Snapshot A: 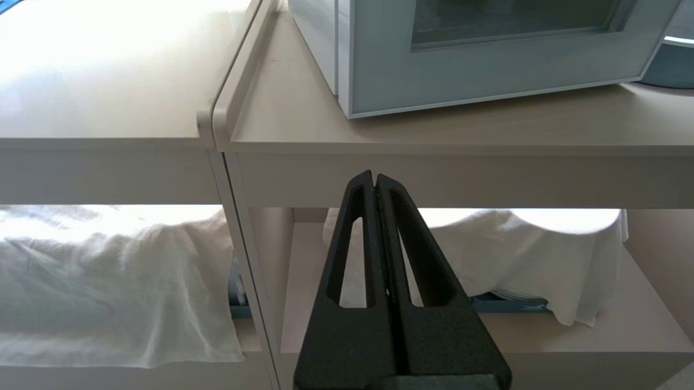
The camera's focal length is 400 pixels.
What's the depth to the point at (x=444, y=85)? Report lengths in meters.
0.431
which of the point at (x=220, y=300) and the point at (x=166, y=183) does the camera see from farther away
point at (x=220, y=300)
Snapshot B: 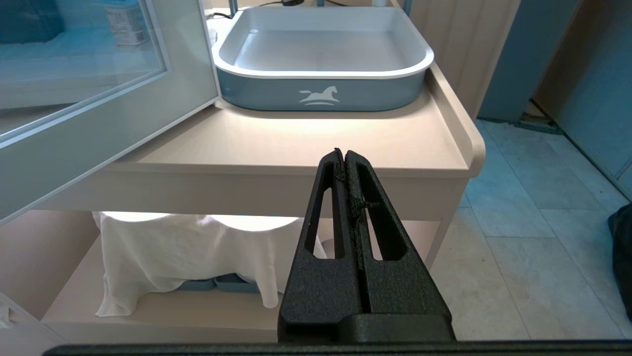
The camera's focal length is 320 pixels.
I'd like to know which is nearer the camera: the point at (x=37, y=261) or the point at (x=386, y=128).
point at (x=386, y=128)
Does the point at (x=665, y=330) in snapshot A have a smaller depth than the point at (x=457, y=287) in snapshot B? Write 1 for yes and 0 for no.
1
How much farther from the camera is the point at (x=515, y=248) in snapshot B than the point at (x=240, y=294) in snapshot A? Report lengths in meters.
0.544
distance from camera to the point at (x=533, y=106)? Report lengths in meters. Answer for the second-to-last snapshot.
0.481
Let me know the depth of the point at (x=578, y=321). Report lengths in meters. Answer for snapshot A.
0.819
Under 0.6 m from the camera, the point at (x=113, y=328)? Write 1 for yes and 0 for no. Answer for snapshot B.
0
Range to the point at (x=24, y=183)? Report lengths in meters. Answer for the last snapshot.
0.295
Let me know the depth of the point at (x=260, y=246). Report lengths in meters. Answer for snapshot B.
0.624
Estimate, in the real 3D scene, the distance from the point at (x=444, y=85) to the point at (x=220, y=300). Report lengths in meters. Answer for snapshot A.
0.553
